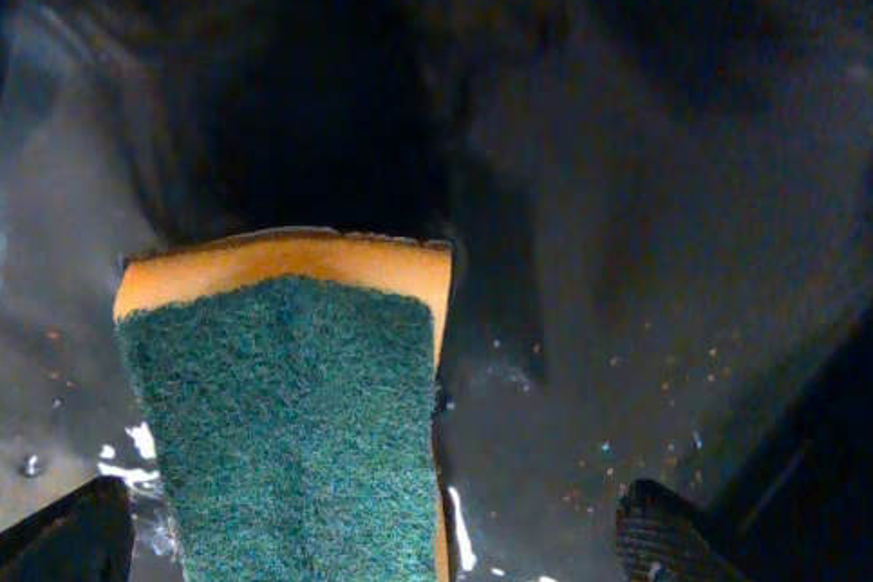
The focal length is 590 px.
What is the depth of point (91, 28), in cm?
9.4
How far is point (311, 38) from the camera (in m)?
0.097
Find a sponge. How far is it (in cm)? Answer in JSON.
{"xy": [281, 322], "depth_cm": 9.1}
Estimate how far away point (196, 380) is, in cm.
9.5
